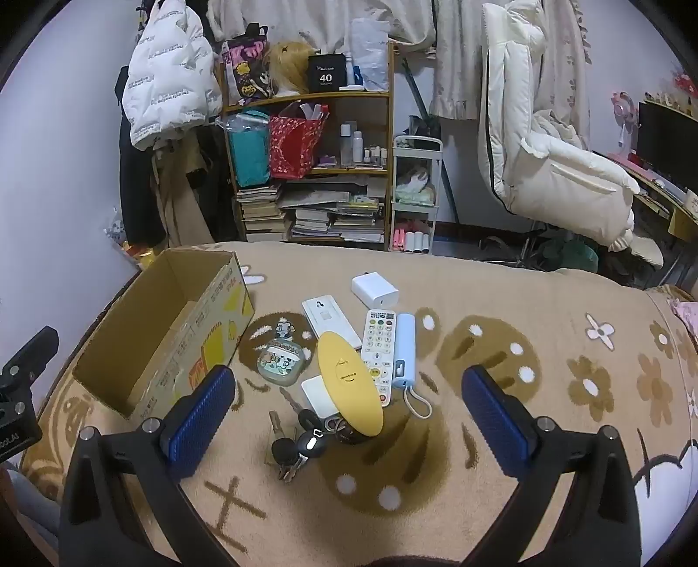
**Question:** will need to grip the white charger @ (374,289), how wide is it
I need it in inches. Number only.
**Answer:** 2.8

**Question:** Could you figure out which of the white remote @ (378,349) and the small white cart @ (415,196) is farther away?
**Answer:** small white cart

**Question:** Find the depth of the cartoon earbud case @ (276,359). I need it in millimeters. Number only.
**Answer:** 310

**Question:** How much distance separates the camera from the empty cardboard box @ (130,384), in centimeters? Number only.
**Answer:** 26.8

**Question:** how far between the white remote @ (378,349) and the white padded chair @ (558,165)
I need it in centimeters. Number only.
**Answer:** 63.0

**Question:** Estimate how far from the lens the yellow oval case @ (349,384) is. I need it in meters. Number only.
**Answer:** 0.283

